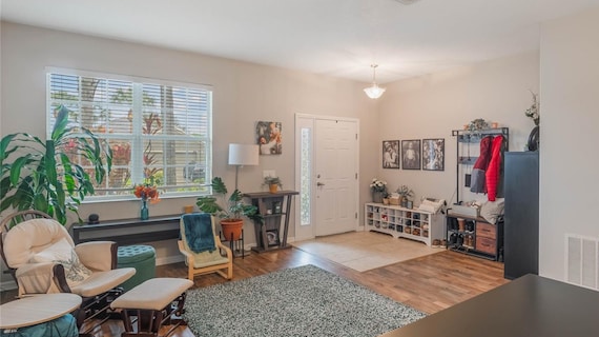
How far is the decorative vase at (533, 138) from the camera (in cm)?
408.2
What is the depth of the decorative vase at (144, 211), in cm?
434.0
